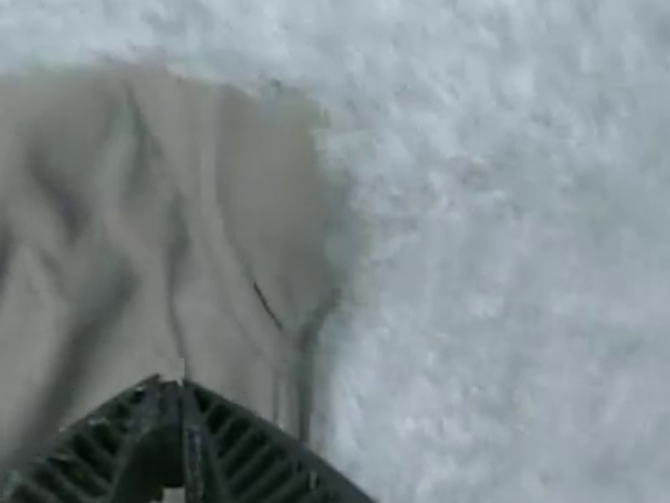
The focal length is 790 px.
In terms of depth, which comes first from the camera: point (75, 439) or point (627, 366)?
Answer:
Point (75, 439)
What's the distance from my viewpoint to point (101, 270)? I need it in mm. Roughly is fine. Say it as you would aloud.
Answer:
One hundred ninety-two millimetres
How far is point (301, 143) from me, looking through this camera? I need it in mm. Roughly is fine. Say it as you would aloud.
Answer:
Two hundred two millimetres
What's the range from the camera to point (209, 335)? I need it in mm. Roughly is fine. Say it as you would aloud.
Answer:
One hundred ninety-six millimetres
What's the depth to point (188, 199)? I need it in mm. Roughly is fine. Say it as you would aloud.
Answer:
One hundred ninety-six millimetres
At what distance from the camera does point (343, 138) appear? I need it in mm. Roughly is fine. Say it as you would aloud.
Answer:
Two hundred five millimetres
What distance is there between point (188, 199) and point (343, 138)? I need it in mm. Roughly is fine. Say it as you would aloud.
Answer:
Forty-three millimetres
